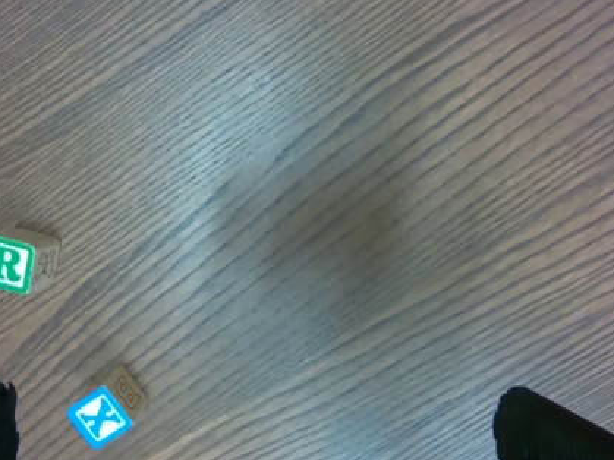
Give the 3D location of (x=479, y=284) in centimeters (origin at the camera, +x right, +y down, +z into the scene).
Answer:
(10.3, 3.3, 29.5)

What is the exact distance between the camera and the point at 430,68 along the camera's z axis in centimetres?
27.7

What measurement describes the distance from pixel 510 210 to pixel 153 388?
0.809 feet

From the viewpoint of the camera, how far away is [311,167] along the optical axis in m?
0.28

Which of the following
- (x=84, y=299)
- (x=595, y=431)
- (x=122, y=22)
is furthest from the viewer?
(x=84, y=299)

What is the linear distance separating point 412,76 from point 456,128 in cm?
3.9

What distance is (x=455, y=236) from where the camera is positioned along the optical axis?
29.0 cm

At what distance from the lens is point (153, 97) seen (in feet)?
0.90

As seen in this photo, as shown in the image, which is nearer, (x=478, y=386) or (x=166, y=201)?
(x=166, y=201)

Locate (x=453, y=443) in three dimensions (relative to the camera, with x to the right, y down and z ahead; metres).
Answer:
(0.093, 0.136, 0.308)

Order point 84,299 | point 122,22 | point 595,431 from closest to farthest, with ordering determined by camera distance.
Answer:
point 595,431, point 122,22, point 84,299

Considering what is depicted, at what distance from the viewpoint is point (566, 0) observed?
27.5 cm

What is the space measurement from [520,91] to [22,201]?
0.995 ft

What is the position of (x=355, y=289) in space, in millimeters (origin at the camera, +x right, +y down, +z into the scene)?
(29, 36, 293)

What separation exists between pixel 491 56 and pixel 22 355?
0.34m

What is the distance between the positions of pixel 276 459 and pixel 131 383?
10.6 centimetres

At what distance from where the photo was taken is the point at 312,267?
0.953 ft

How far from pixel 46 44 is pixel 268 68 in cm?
13.3

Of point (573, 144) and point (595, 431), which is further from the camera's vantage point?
point (573, 144)

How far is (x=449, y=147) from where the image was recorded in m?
0.28

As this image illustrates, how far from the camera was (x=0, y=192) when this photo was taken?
0.28 m

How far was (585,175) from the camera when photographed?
0.944 feet

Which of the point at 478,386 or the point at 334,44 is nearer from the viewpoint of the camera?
the point at 334,44
